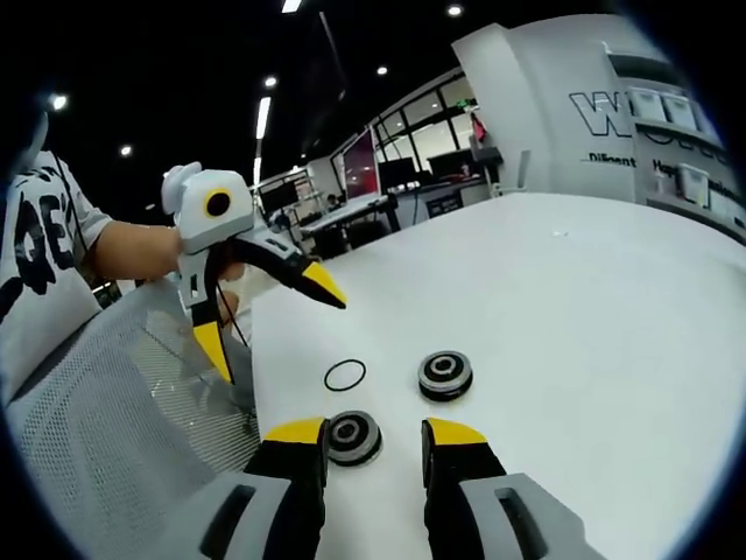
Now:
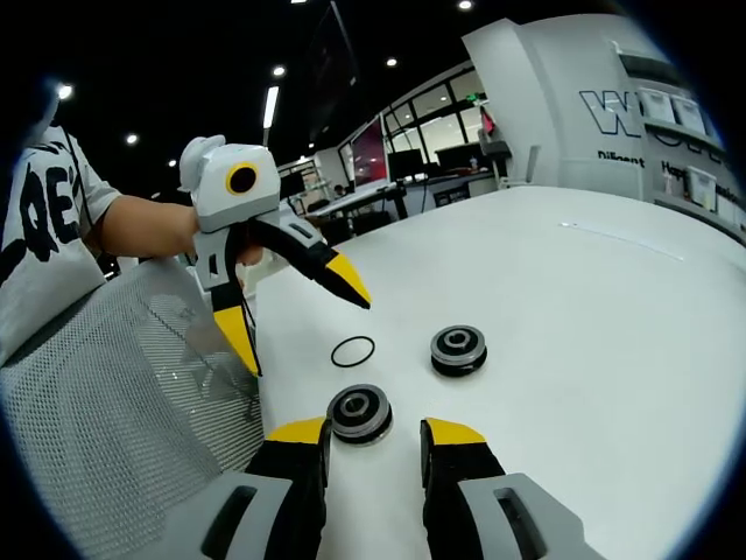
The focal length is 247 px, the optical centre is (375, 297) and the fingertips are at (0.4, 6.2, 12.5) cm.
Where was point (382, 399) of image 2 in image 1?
[372, 425]
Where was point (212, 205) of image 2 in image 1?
[193, 229]
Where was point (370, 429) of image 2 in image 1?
[361, 453]
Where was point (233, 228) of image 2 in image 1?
[213, 248]
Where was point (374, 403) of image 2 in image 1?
[364, 429]
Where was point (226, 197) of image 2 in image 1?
[204, 221]
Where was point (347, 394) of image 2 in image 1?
[339, 421]
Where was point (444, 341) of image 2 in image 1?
[431, 368]
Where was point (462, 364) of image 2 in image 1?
[448, 390]
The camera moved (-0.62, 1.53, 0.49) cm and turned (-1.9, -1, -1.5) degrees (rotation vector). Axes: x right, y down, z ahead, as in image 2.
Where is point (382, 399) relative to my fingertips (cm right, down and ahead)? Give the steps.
In image 1: (372, 425)
Lens distortion: too large to triangulate
Depth by eye ≈ 14.9 cm
Right of the camera ≈ 0.5 cm
Down from the camera ≈ 6.6 cm
From the fingertips = (right, down, depth) - fingertips = (0.5, 6.6, 14.9) - (0.4, 6.2, 12.5) = (0.1, 0.4, 2.4) cm
Between the fingers? no
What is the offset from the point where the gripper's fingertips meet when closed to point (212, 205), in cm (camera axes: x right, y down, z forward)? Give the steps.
In image 1: (193, 229)
Lens distortion: too large to triangulate
Depth by eye ≈ 15.1 cm
Right of the camera ≈ -12.6 cm
Down from the camera ≈ -7.1 cm
From the fingertips = (right, down, depth) - fingertips = (-12.6, -7.1, 15.1) - (0.4, 6.2, 12.5) = (-13.0, -13.3, 2.6) cm
Between the fingers? no
